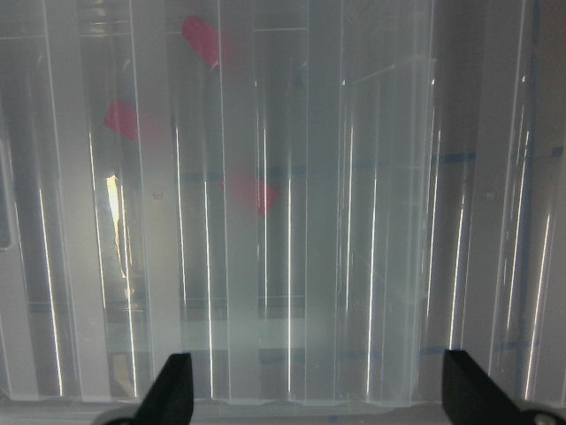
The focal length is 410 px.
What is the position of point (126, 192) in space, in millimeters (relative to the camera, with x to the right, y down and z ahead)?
(-117, -12, 296)

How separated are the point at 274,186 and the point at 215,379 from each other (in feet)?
0.526

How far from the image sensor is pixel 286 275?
0.309 m

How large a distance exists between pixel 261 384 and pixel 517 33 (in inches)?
12.58

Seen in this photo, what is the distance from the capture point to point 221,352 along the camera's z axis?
0.319 metres

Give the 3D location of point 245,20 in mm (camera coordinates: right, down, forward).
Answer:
(-29, -128, 276)

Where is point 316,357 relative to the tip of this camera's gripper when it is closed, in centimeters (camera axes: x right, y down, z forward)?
(1.1, 5.6, 16.1)

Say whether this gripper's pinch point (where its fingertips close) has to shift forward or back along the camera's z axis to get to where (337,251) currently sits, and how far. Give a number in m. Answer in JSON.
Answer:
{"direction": "forward", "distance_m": 0.147}

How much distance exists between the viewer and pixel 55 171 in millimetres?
293

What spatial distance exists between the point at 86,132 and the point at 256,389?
232 mm

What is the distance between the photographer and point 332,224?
0.303 meters

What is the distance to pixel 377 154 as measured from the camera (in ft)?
0.967

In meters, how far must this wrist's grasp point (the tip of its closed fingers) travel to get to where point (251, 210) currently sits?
0.157

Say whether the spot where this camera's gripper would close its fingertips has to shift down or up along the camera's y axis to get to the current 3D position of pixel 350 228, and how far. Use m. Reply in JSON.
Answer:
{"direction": "up", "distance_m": 0.046}

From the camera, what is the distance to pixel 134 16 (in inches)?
10.82

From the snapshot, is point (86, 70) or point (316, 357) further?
point (316, 357)

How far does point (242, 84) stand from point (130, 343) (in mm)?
214

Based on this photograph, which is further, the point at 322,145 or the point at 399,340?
the point at 399,340

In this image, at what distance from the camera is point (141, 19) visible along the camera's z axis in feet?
0.903

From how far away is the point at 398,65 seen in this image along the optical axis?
284 mm

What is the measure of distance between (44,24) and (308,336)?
29.0 centimetres

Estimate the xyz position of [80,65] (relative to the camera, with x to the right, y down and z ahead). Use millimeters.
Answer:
(-142, -99, 280)

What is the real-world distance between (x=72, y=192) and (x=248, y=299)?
15.1cm

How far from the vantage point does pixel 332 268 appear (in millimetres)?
309
